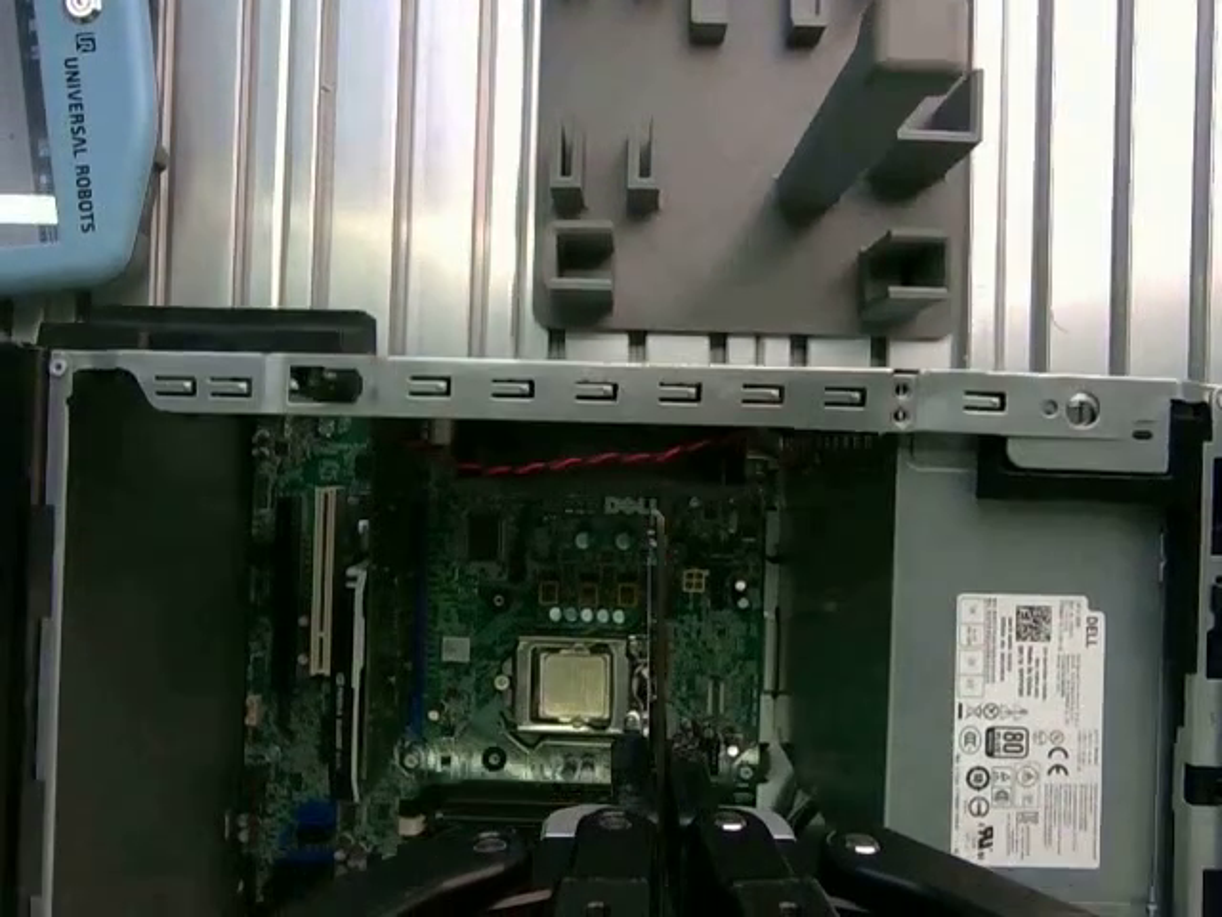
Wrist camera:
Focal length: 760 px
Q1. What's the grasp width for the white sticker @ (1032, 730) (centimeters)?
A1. About 4.2 centimeters

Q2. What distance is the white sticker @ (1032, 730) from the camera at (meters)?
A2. About 0.213 meters

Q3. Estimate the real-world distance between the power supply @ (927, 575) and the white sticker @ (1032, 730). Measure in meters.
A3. About 0.053 meters

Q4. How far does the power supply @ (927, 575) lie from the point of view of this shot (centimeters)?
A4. About 21.4 centimeters

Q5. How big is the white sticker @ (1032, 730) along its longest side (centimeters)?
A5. About 7.7 centimeters

